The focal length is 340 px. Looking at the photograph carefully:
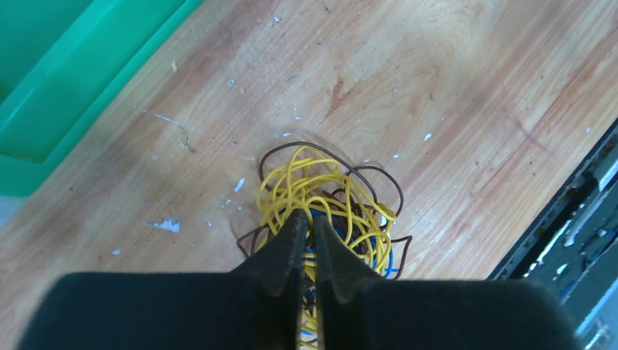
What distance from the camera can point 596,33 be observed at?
257 millimetres

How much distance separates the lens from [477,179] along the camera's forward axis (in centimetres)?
24.9

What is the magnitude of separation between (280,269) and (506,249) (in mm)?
262

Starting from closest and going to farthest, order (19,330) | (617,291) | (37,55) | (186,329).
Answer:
(186,329) < (37,55) < (19,330) < (617,291)

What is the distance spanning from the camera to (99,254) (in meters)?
0.17

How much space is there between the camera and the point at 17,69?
141 millimetres

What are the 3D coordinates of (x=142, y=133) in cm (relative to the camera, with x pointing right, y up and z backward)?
(-8.0, 2.0, -16.5)

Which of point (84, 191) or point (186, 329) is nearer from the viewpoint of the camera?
point (186, 329)

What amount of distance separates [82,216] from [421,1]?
21.7 centimetres

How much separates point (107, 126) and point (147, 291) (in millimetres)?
151

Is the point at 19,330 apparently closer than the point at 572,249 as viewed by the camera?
Yes

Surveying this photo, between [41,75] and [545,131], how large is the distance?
0.31 metres

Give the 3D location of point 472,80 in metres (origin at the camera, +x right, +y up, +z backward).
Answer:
(0.109, 0.063, -0.226)

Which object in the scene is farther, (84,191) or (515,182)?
(515,182)

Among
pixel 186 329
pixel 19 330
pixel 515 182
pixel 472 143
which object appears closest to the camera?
pixel 186 329

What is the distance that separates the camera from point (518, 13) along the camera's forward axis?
22.7 cm

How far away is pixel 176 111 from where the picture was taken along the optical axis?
0.550ft

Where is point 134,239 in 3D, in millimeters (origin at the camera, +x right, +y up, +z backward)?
(-90, -33, -175)

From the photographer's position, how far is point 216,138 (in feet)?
0.58

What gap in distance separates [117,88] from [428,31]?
0.17 metres

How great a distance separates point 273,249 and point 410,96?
15.2 centimetres

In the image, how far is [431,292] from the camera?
0.03 meters

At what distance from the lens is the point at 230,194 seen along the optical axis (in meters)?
0.19
